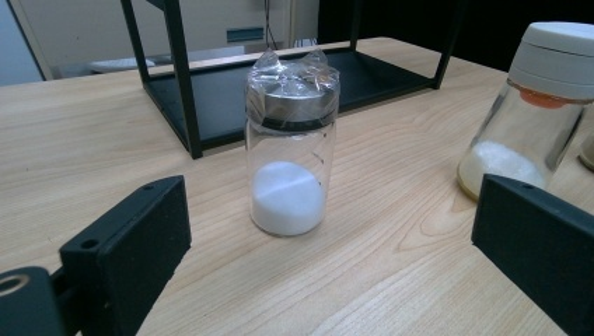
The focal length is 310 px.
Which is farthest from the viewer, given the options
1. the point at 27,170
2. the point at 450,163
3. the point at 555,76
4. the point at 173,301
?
the point at 450,163

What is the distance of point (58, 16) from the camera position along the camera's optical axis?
1.179 m

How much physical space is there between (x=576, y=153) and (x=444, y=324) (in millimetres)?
346

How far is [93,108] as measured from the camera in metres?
0.382

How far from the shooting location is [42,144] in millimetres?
304

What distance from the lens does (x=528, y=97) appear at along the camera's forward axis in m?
0.218

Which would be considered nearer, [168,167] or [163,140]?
[168,167]

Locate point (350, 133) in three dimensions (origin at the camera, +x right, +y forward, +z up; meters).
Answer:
(0.064, 0.365, 0.042)

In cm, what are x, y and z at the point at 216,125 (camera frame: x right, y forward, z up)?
(-9.0, 33.9, 4.8)

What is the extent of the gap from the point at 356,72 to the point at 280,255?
409mm

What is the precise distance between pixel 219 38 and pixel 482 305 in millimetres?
1755

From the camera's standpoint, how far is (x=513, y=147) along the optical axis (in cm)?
23.5

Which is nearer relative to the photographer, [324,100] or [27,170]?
[324,100]

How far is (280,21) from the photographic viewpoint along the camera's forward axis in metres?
1.843

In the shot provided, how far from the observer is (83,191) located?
0.819 ft

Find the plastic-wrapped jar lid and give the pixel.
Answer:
[292,87]

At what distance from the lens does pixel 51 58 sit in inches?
48.14

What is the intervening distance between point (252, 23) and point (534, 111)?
176.7cm
